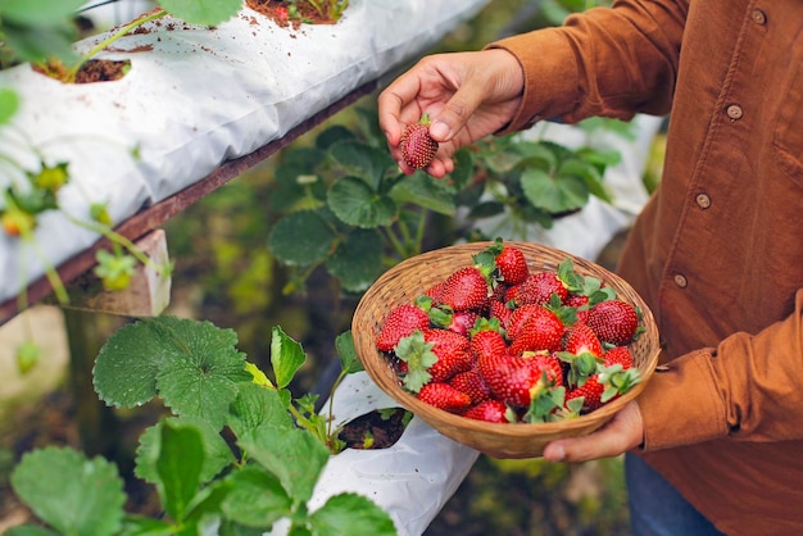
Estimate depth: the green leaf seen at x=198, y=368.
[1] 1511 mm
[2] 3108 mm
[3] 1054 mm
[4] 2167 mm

3

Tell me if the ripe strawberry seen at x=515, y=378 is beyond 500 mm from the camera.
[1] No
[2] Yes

2

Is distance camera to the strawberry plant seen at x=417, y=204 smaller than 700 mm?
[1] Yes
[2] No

2

